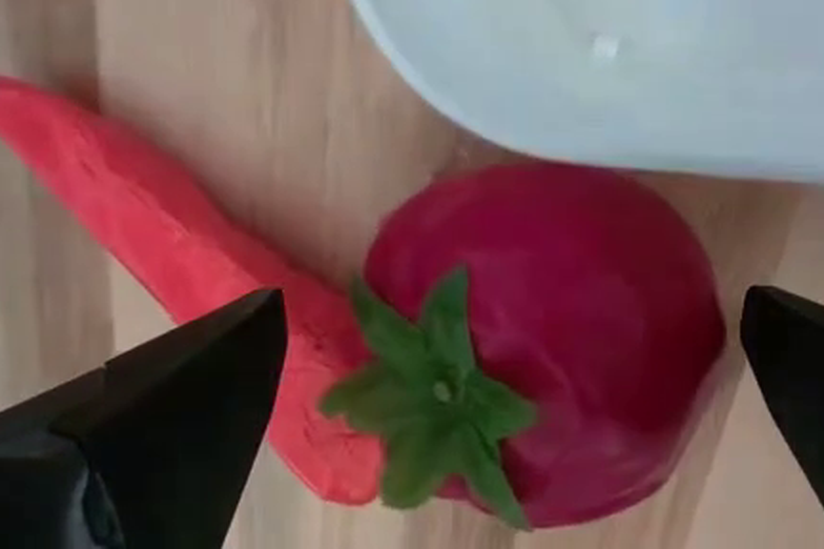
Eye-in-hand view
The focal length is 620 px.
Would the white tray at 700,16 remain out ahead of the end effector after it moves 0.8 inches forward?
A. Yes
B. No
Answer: A
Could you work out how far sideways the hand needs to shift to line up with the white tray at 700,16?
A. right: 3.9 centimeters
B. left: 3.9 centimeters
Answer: A
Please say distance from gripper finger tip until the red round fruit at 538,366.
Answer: 2.0 centimeters.
